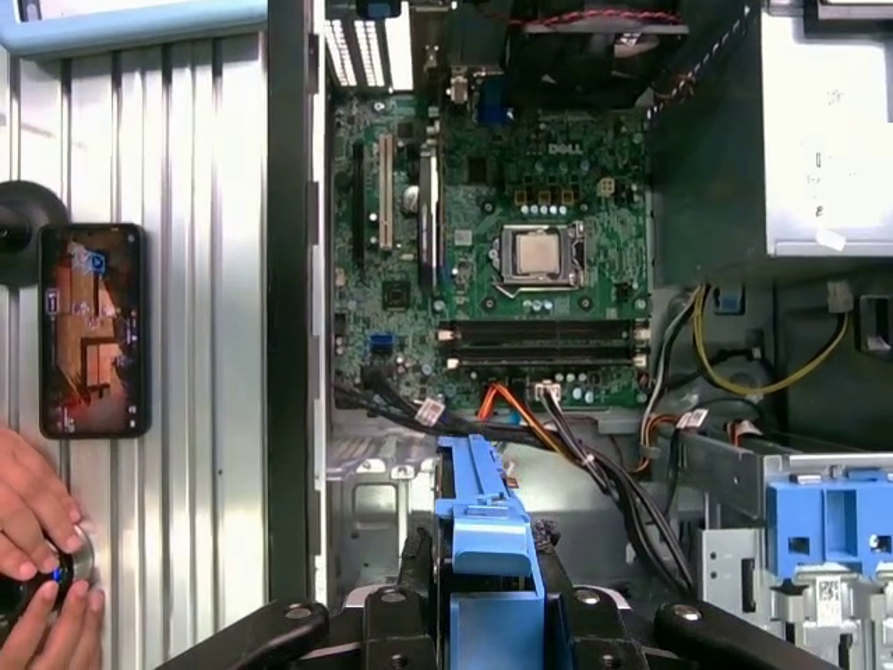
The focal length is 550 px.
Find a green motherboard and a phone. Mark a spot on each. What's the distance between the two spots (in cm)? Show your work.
Green motherboard: at (528, 237), depth ≈ 42.3 cm
Phone: at (94, 314), depth ≈ 41.9 cm
Difference across the image ≈ 33.8 cm
Depth difference = 42.3 − 41.9 = 0.4 cm
Total distance = √(difference across the image² + depth difference²) = √(33.8² + 0.4²) = 33.8 cm
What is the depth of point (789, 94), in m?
0.292
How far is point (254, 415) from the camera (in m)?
0.435
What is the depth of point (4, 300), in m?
0.426
